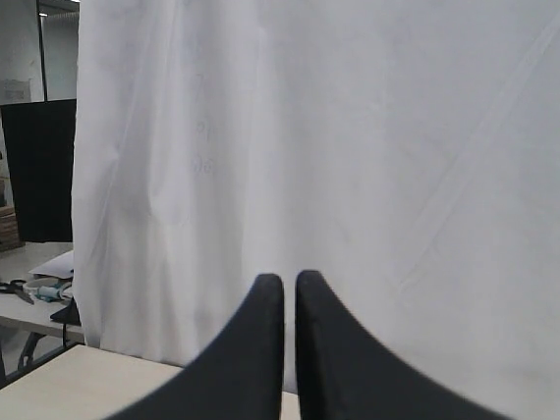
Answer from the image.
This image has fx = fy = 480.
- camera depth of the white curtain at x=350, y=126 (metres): 0.76
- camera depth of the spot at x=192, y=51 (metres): 0.82
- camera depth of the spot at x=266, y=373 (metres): 0.07
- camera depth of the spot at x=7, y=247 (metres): 4.05
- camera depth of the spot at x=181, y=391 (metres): 0.07
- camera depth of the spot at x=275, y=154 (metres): 0.81
